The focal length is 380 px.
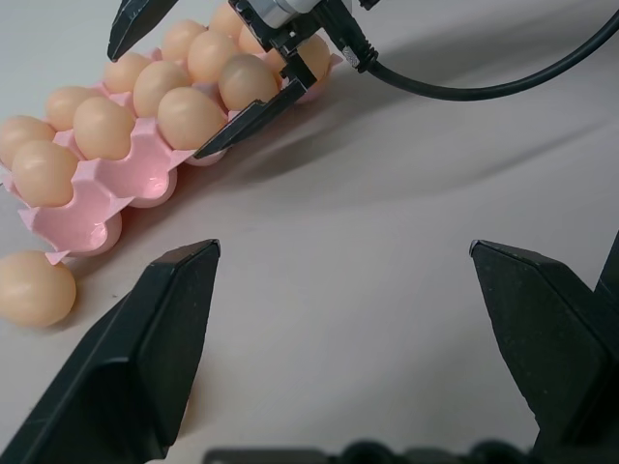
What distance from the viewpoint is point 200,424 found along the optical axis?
173mm

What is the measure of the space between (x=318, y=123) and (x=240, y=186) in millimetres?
74

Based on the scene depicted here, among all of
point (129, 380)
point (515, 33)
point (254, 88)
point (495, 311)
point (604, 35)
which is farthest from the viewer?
point (515, 33)

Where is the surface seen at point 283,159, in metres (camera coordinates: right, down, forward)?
(-0.018, -0.051, 0.259)

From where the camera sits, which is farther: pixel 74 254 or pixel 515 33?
pixel 515 33

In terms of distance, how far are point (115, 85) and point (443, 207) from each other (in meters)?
0.242

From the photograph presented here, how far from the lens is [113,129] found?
0.243m

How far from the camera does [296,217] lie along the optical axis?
0.754 feet

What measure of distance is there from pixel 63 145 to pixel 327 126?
179 millimetres

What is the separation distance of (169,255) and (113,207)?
159 millimetres

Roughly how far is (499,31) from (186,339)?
1.106 feet

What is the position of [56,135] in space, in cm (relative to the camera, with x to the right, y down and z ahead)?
(-17.5, -6.8, 25.9)

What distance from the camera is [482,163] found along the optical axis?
228 mm

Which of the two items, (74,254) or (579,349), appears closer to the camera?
(579,349)

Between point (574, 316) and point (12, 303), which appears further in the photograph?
point (12, 303)

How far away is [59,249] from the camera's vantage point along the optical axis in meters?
0.227

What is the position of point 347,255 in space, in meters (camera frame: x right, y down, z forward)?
(0.021, 0.012, 0.209)

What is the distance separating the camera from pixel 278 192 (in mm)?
244

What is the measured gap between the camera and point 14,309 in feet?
0.647

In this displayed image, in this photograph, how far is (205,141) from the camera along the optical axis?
23.7cm

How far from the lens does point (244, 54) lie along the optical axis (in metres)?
0.255

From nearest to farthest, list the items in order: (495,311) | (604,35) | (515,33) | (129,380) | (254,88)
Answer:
(129,380)
(495,311)
(604,35)
(254,88)
(515,33)

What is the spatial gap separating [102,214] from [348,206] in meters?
0.155
